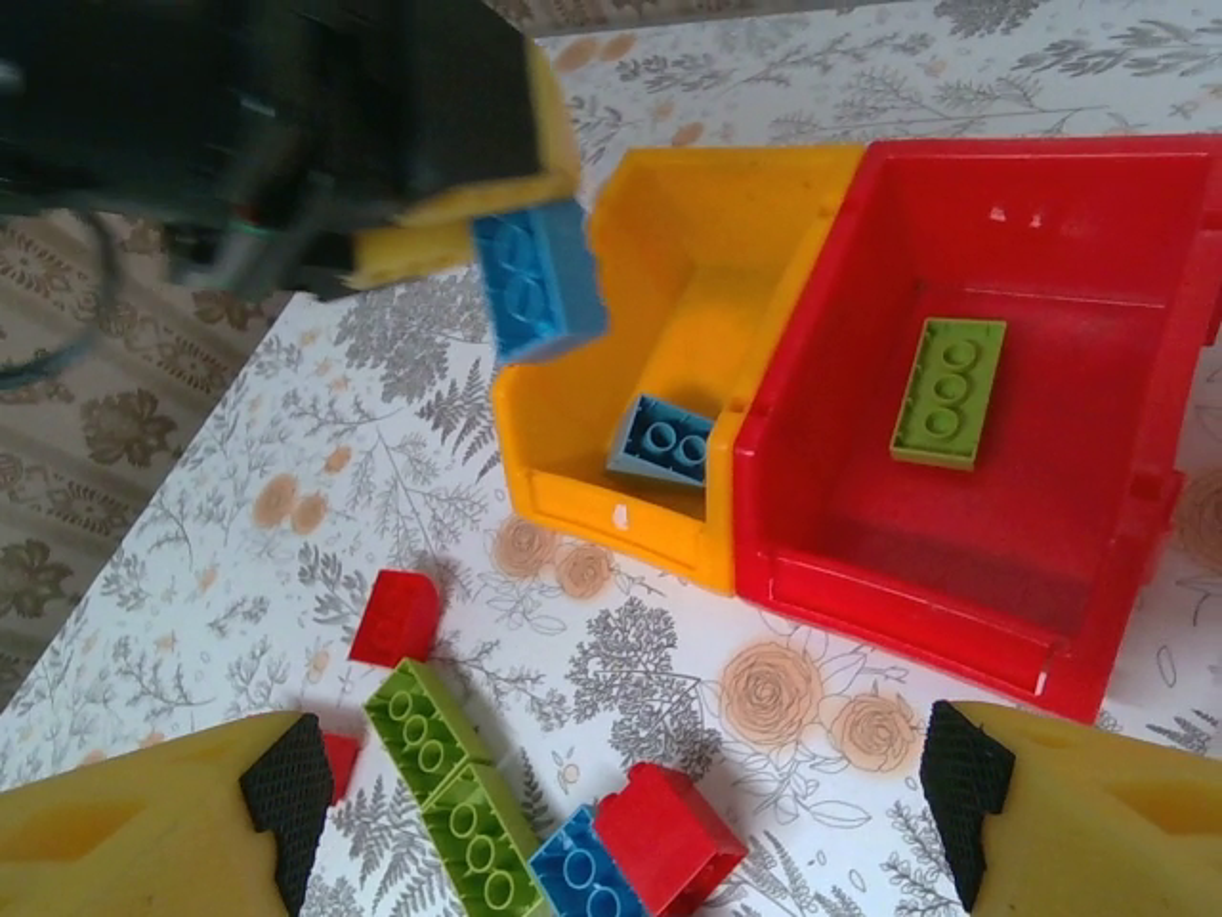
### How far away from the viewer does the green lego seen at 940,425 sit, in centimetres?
Around 29.5cm.

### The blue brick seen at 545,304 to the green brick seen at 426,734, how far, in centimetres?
Around 21.2cm.

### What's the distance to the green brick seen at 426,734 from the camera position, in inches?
Around 13.0in.

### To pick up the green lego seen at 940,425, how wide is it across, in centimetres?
Around 3.1cm.

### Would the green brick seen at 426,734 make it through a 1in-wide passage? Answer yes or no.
No.

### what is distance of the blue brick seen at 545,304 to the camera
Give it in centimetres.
Around 21.7cm.

